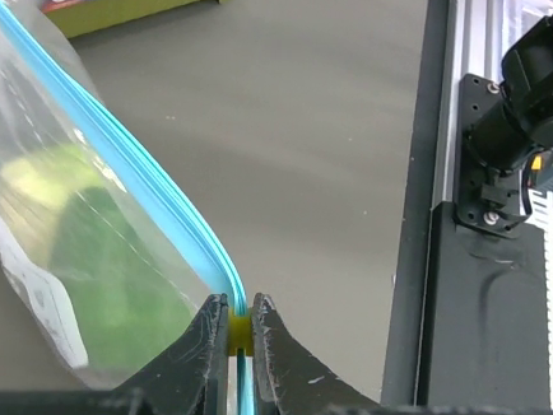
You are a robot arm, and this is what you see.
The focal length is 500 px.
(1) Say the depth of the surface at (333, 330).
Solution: About 0.418 m.
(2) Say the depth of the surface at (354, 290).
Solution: About 0.441 m.
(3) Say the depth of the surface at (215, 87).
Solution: About 0.495 m.
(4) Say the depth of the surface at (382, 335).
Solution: About 0.430 m.
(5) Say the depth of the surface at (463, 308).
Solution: About 0.459 m.
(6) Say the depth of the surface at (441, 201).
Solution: About 0.509 m.
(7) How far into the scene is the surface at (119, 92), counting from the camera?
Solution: About 0.459 m.
